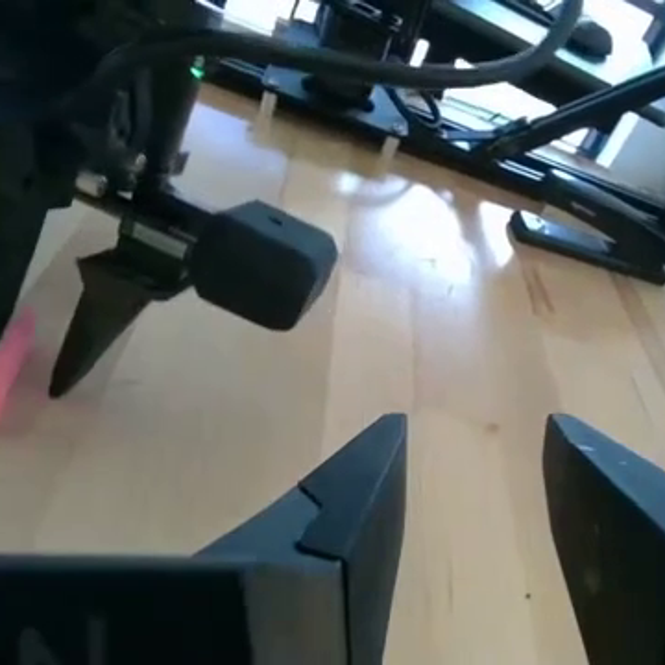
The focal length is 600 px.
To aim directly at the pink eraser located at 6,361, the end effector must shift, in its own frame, down.
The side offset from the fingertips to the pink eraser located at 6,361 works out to 17.3 centimetres to the left.
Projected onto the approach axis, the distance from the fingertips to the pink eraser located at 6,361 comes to 11.6 centimetres.
